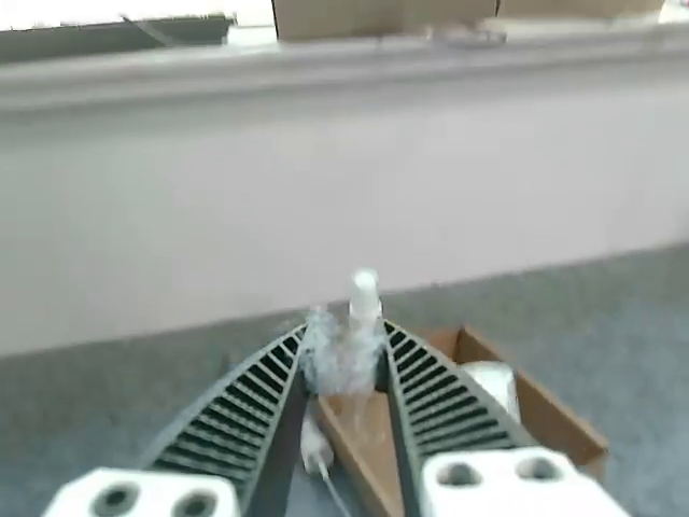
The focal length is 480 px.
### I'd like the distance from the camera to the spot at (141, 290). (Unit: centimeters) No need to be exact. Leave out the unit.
50

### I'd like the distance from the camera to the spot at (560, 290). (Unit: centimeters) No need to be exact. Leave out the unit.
55

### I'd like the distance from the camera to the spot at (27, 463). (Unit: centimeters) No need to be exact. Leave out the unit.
39

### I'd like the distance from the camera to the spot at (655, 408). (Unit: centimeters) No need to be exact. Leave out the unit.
40

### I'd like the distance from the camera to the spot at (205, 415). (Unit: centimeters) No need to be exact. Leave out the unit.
10

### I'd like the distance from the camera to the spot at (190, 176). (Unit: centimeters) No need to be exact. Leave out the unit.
46

